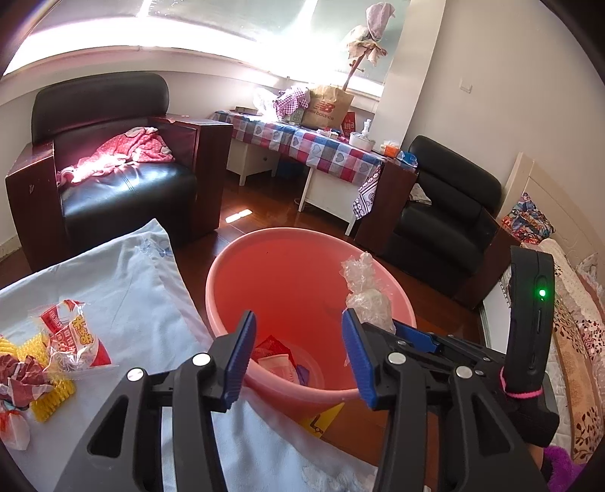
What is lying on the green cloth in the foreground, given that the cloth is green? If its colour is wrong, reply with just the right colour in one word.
Blue
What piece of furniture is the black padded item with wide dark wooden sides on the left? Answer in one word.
Armchair
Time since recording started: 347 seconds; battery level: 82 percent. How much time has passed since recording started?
347 seconds have passed since recording started.
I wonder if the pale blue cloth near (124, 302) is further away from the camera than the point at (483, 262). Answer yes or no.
no
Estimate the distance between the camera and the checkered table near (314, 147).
I'd say 1.277m.
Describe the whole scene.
A sunny room holds two black seats with dark wooden sides, a desk with a checkered cover under a wide window, and part of a bed on the right. In front, a gripper with blue-tipped jaws is by a pink plastic bucket with some wrappers inside and crumpled clear plastic at its rim. A pale blue cloth on the left has more wrappers and a yellow item on it.
